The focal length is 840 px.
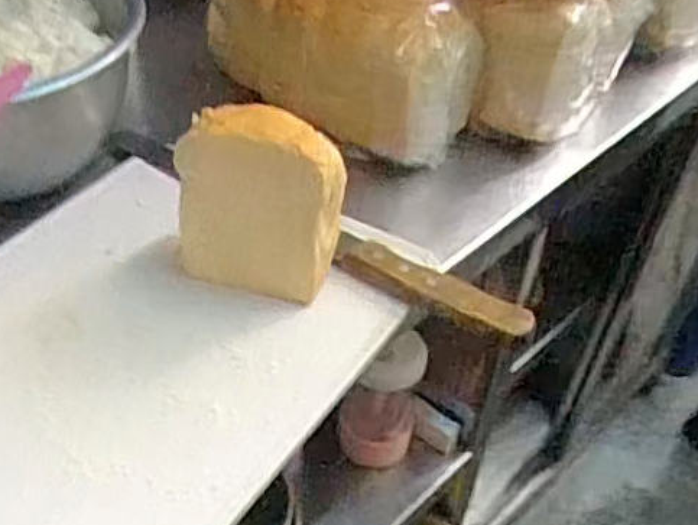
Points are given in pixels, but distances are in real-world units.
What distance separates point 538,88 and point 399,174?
0.122 metres

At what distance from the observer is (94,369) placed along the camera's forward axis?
48.8 cm

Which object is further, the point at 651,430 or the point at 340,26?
the point at 651,430

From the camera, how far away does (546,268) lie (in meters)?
0.990

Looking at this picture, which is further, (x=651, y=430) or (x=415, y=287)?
(x=651, y=430)

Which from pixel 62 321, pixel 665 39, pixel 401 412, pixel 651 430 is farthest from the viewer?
pixel 651 430

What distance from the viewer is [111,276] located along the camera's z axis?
0.544 metres

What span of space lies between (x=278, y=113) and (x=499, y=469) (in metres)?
0.945

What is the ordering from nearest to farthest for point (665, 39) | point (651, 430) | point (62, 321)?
point (62, 321) < point (665, 39) < point (651, 430)

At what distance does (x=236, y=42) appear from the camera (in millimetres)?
705

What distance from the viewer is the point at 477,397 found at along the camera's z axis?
965mm

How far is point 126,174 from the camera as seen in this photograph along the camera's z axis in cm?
61.2

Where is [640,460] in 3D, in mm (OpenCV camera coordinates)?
(512, 352, 1544)

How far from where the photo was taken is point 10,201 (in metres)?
0.555

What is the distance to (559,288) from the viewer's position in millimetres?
1090

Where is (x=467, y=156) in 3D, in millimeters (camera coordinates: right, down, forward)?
(91, -82, 680)

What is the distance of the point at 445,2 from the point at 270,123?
0.223m

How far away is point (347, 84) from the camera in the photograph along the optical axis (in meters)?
0.642

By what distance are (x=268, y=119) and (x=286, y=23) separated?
0.191 meters

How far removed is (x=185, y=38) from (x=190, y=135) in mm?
285

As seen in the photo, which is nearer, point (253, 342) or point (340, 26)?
point (253, 342)

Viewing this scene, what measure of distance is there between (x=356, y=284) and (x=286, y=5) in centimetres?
23.3

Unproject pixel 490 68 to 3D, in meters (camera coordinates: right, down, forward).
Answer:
(0.104, -0.144, 0.652)
